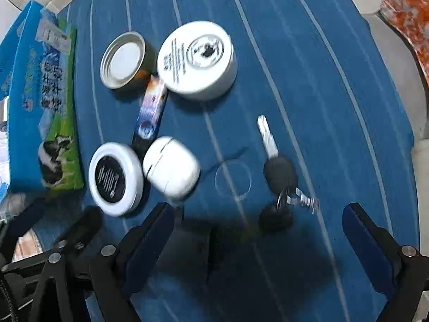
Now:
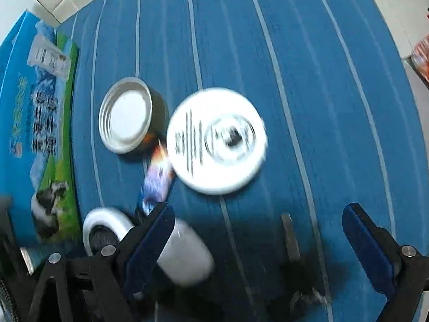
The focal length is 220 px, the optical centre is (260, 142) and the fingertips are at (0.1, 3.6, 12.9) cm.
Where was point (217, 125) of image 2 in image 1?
[195, 45]
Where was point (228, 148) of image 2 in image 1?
[204, 58]
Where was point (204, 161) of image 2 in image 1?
[186, 71]
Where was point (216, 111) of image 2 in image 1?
[194, 36]
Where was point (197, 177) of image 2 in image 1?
[181, 84]
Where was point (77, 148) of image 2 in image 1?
[80, 104]
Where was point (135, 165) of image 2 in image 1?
[131, 103]
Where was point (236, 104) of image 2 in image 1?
[209, 28]
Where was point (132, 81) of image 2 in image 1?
[128, 34]
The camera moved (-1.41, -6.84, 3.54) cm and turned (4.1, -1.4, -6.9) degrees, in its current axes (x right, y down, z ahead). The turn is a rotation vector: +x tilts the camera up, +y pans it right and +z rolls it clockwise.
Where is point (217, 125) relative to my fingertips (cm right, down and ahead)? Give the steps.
In image 1: (195, 45)
Lens distortion: too large to triangulate
Depth ≈ 16.2 cm
Right of the camera = (x − centre x) × depth ÷ focal length = (217 − 260) × 16.2 ÷ 220 = -3.2 cm
Down from the camera = (y − centre y) × depth ÷ focal length = (125 − 142) × 16.2 ÷ 220 = -1.3 cm
From the fingertips = (right, down, depth) − fingertips = (-3.2, -1.3, 16.2) − (0.1, 3.6, 12.9) = (-3.3, -4.9, 3.3) cm
Between the fingers? no
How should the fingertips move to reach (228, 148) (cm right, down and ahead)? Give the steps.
In image 1: (204, 58)
Lens distortion: too large to triangulate
Depth ≈ 16.0 cm
Right of the camera = (x − centre x) × depth ÷ focal length = (228 − 260) × 16.0 ÷ 220 = -2.3 cm
Down from the camera = (y − centre y) × depth ÷ focal length = (148 − 142) × 16.0 ÷ 220 = 0.4 cm
From the fingertips = (right, down, depth) − fingertips = (-2.3, 0.4, 16.0) − (0.1, 3.6, 12.9) = (-2.4, -3.2, 3.1) cm
Between the fingers? no
